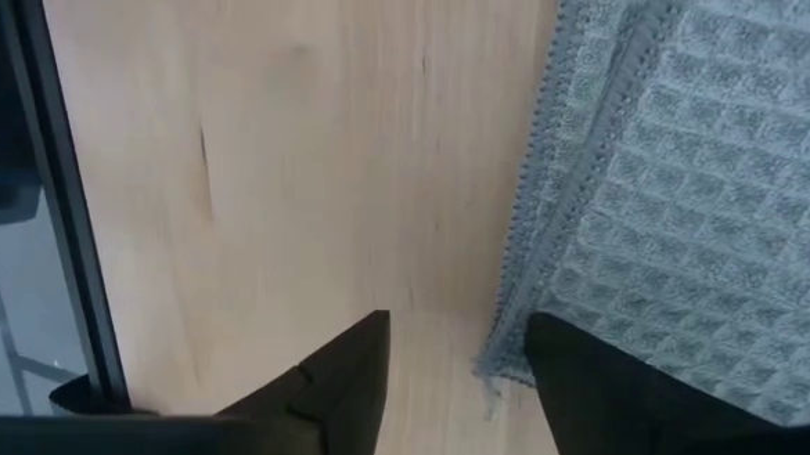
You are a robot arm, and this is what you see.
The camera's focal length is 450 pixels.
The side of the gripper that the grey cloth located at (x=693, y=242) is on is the right.
